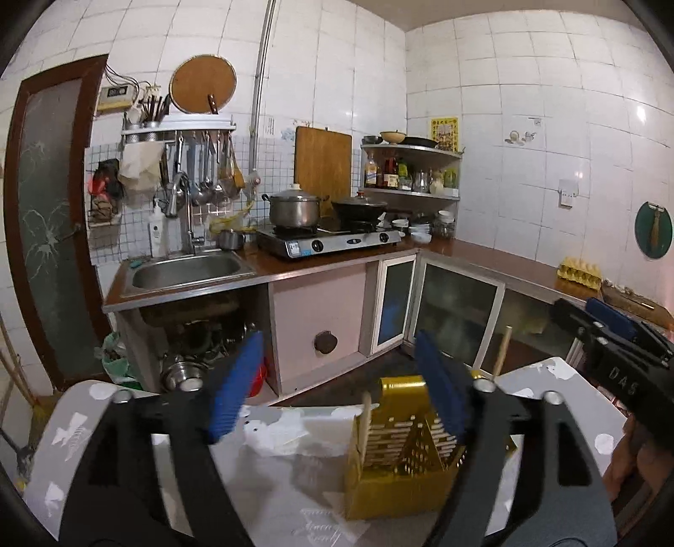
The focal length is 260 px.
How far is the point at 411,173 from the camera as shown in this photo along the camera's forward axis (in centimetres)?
179.4

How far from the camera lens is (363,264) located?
130.0 cm

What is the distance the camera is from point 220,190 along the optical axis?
1156 mm

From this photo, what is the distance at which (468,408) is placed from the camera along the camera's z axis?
0.069 metres

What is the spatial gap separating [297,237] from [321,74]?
1178mm

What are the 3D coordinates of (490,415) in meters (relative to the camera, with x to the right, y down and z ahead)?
(0.048, 0.046, 0.062)

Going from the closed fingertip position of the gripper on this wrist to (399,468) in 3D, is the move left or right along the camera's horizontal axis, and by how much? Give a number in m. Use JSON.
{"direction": "right", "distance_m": 0.080}

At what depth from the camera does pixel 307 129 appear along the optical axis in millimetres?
1421

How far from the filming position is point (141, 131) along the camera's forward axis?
31.52 inches

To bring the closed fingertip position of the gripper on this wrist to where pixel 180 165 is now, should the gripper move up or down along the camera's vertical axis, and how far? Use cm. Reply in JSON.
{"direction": "up", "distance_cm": 52.2}

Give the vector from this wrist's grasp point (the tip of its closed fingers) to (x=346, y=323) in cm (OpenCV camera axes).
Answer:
(5.0, 25.3, 121.0)

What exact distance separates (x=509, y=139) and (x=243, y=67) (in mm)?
1730

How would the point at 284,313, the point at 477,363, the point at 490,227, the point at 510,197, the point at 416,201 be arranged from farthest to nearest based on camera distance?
the point at 416,201, the point at 490,227, the point at 510,197, the point at 477,363, the point at 284,313

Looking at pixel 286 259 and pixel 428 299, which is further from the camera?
pixel 428 299

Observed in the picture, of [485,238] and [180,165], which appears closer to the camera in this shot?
[180,165]

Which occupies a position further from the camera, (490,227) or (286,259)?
(490,227)

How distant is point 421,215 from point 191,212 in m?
1.611

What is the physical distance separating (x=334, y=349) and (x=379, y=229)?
688mm

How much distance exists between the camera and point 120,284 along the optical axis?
0.708 metres

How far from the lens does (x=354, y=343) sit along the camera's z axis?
143.8cm

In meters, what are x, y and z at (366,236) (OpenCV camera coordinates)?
(0.147, -0.158, 1.278)

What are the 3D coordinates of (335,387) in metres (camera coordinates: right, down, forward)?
(-0.008, 0.650, 1.318)

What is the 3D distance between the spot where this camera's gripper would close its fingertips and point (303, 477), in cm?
24.7

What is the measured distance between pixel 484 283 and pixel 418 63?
6.360ft

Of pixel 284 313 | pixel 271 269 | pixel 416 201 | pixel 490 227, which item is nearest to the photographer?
pixel 271 269

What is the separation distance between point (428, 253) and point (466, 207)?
642 mm

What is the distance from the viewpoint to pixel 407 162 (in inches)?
70.55
